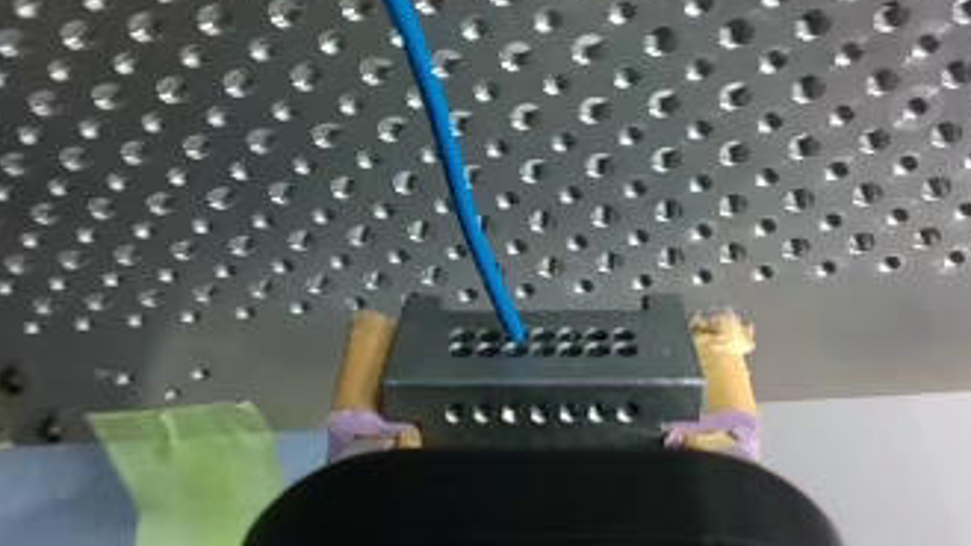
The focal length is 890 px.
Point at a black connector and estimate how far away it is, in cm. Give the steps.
Position in the image: (541, 382)
Endpoints: (385, 370), (697, 370)
Size in pixels = 697 − 385 = 312 px
Physical size ≈ 3.8 cm
Distance from the camera = focal length × physical size / size in pixels = 890 × 3.8 / 312 = 10.8 cm
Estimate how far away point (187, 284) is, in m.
0.31
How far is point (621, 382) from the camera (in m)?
0.11
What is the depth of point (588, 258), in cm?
29.3
